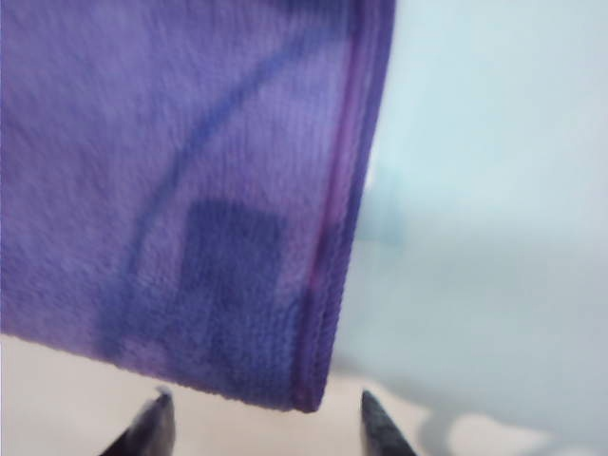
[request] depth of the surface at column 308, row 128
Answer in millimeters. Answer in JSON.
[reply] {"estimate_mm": 103}
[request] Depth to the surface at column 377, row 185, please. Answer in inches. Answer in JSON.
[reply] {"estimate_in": 4.3}
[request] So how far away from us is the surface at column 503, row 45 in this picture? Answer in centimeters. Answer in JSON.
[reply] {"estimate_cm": 9.3}
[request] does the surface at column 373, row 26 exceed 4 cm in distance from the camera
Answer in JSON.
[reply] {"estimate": true}
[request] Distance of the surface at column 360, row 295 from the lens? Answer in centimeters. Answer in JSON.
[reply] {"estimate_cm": 12.1}
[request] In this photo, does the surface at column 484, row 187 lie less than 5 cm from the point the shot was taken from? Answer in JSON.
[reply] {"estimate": false}
